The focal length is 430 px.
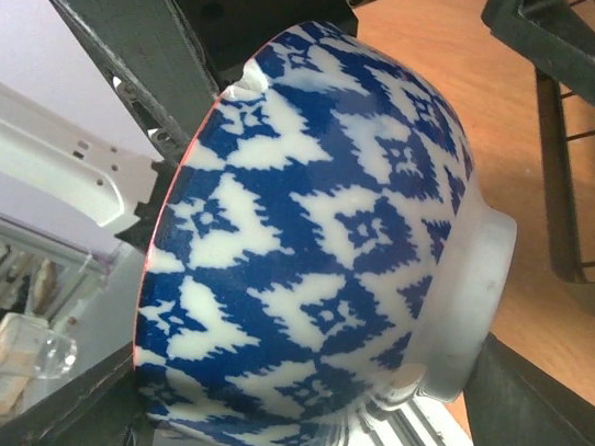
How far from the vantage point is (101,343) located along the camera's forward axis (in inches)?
25.98

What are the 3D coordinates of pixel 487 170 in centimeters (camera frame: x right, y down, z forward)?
(15.3, -4.2, 33.9)

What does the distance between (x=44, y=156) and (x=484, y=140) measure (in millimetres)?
351

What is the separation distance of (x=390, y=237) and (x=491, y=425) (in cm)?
4.7

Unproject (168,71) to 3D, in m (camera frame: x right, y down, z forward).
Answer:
(-0.025, -0.030, 0.084)

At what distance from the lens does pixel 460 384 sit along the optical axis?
9.2 centimetres

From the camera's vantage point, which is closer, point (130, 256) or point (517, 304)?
point (517, 304)

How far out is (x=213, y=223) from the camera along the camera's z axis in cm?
6.8

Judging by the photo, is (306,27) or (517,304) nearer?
(306,27)

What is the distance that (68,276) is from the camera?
80.0 centimetres

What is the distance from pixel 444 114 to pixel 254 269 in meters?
0.054

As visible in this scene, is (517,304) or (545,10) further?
(517,304)

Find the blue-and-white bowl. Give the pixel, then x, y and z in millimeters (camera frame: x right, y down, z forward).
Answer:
[324, 235], at (4, 2, 69)

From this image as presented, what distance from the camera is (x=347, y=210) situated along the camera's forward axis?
70 mm

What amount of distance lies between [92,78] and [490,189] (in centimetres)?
56.6

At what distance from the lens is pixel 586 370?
0.788 ft

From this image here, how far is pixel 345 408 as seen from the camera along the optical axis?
0.081 meters

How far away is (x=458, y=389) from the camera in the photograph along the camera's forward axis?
0.094 m
